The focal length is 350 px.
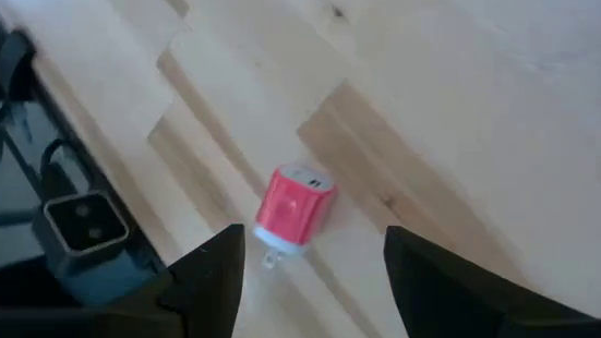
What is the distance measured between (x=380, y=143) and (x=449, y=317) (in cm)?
10.4

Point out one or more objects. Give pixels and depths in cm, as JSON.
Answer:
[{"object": "pink charger", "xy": [295, 208], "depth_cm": 16.1}]

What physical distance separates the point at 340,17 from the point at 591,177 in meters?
0.120

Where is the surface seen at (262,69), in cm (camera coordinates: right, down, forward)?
(-2.1, -5.3, 19.0)

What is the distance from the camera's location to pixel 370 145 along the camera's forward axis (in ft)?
0.558

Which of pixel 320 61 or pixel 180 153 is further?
pixel 180 153

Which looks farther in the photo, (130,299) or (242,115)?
(242,115)

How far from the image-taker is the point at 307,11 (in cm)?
17.5

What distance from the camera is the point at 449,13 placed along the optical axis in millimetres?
148

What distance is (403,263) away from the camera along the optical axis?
0.093 meters

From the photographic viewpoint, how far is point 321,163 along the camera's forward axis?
183mm

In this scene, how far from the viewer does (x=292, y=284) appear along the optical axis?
200mm

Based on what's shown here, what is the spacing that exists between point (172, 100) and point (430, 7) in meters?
0.154

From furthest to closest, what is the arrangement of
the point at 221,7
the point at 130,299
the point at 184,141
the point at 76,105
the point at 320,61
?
the point at 76,105, the point at 184,141, the point at 221,7, the point at 320,61, the point at 130,299

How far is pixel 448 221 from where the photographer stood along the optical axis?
15.9 cm

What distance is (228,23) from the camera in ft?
0.642

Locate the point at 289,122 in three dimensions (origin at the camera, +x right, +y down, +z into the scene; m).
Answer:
(-0.006, -0.024, 0.187)

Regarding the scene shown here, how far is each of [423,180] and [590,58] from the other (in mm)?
72
